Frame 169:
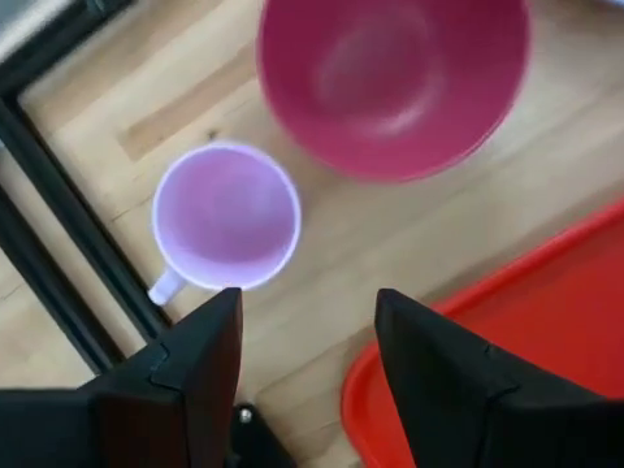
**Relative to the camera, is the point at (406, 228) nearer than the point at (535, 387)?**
Nope.

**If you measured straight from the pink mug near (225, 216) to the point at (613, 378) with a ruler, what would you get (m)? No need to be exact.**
It's about 0.33 m.

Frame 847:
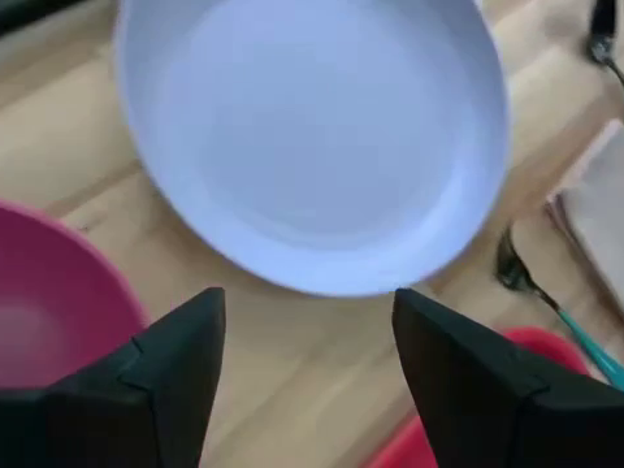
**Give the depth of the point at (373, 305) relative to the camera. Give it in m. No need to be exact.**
Approximately 0.29 m.

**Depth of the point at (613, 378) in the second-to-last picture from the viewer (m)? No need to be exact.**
Its depth is about 0.35 m.

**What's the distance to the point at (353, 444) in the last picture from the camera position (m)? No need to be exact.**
Close to 0.27 m.

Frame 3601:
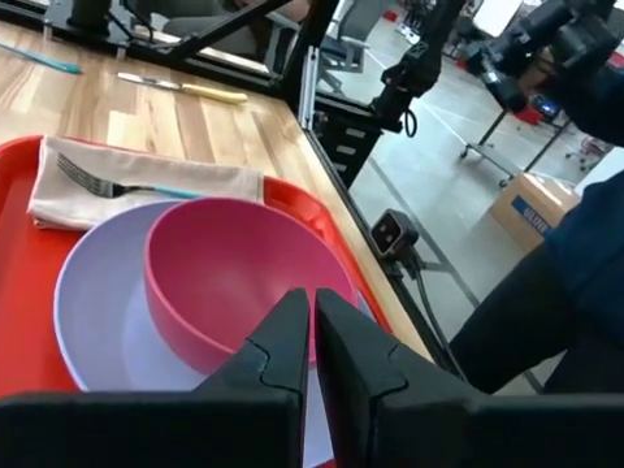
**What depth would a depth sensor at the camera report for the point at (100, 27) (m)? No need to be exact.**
Its depth is about 0.66 m.

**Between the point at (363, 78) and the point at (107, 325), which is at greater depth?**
My answer is the point at (363, 78).

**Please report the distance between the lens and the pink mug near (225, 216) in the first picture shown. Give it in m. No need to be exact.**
It's roughly 0.32 m from the lens.

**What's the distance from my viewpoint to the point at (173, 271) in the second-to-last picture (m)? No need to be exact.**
Somewhere near 0.24 m.

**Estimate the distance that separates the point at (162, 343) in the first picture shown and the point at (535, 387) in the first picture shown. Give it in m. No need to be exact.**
Just about 0.06 m.

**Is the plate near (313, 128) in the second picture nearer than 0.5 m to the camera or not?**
Yep.

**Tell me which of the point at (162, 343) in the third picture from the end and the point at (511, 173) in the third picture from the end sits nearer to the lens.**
The point at (162, 343) in the third picture from the end, by the look of it.

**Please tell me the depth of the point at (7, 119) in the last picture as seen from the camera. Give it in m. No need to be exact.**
Somewhere near 0.43 m.

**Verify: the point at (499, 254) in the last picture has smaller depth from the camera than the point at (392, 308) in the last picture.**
Nope.

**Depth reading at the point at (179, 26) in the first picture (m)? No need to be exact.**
That's 0.31 m.

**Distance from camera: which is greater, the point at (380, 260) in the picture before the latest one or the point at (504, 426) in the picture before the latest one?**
My answer is the point at (380, 260) in the picture before the latest one.

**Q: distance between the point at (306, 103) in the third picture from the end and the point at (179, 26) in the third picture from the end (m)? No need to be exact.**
My estimate is 0.12 m.

